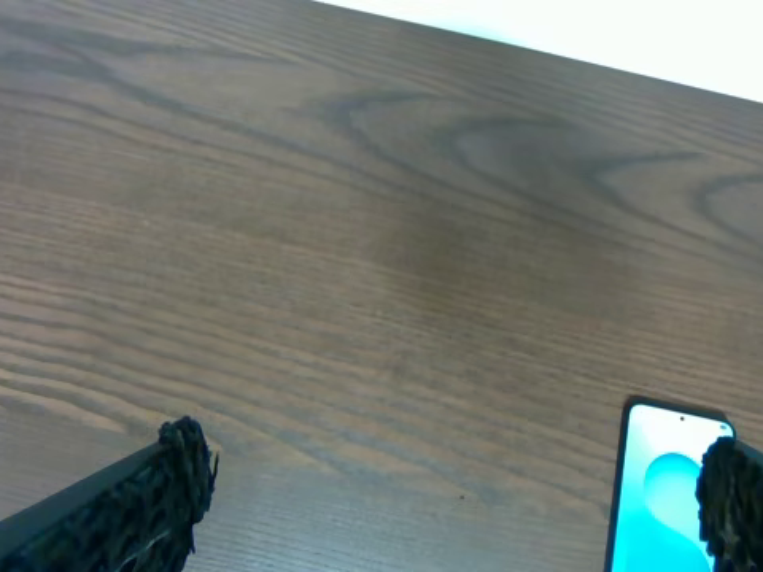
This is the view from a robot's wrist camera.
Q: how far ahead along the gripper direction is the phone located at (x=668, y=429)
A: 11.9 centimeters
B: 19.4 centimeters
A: B
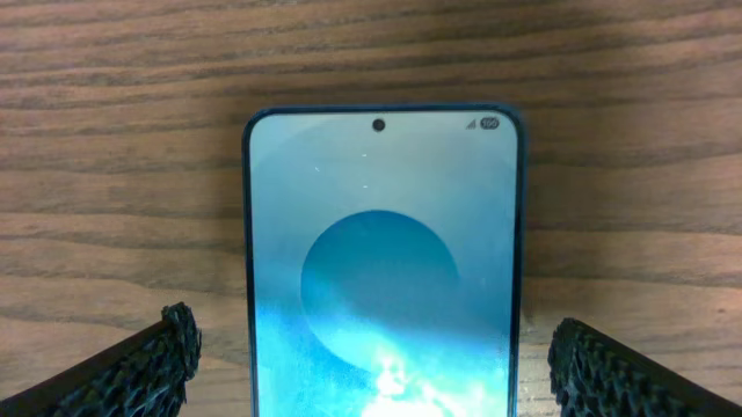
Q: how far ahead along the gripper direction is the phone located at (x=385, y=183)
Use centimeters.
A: 2.0 centimeters
